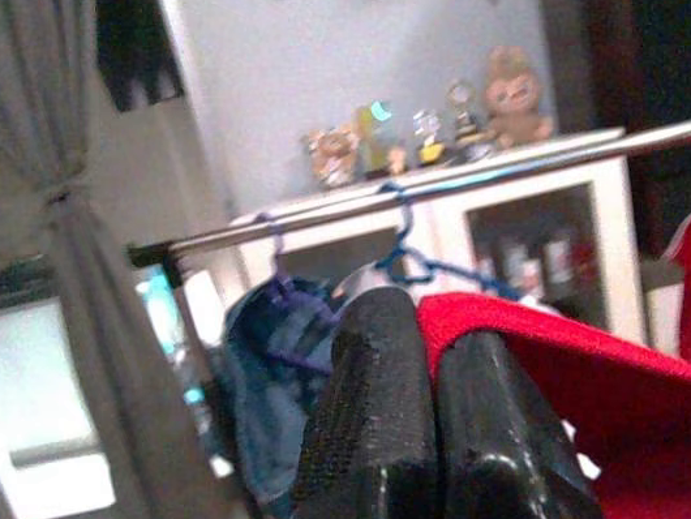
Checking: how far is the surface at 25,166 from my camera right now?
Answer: 46.7 in
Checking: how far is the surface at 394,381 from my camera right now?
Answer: 2.6 in
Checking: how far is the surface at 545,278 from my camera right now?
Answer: 37.6 in
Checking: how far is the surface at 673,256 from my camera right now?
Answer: 23.8 in
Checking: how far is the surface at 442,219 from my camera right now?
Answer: 35.1 in
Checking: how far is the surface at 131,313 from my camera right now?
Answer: 45.3 in
